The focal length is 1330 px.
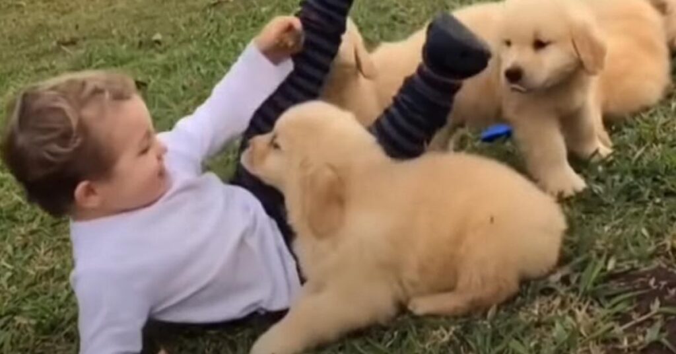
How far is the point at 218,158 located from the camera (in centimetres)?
438

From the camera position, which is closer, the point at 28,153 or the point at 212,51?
the point at 28,153

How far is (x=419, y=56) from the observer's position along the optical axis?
429 cm

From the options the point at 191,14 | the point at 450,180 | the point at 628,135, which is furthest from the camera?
the point at 191,14

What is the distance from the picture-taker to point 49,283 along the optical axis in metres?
3.71

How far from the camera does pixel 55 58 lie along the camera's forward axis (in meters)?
6.87

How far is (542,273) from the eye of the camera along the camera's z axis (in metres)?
2.99

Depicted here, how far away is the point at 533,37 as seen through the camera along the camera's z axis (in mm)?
3697

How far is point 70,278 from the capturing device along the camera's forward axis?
3.31 metres

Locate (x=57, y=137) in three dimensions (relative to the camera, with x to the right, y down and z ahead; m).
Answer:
(-0.65, -0.09, 3.09)

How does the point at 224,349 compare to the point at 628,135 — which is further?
the point at 628,135

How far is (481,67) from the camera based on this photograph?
326 cm

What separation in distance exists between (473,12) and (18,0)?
5.37 meters

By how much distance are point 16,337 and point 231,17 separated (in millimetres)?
3431

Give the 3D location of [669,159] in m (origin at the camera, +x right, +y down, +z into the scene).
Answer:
(0.87, -0.05, 3.49)

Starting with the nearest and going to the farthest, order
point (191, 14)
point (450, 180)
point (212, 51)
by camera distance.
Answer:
point (450, 180), point (212, 51), point (191, 14)

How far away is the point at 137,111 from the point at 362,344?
0.79 meters

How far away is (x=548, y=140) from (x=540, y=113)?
0.11 m

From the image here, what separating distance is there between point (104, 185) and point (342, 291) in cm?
65

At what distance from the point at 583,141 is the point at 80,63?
3321 mm

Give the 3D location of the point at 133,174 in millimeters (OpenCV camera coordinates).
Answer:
(-491, -6, 3199)

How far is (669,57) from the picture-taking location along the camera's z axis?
446 cm

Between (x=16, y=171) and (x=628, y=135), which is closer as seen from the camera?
(x=16, y=171)
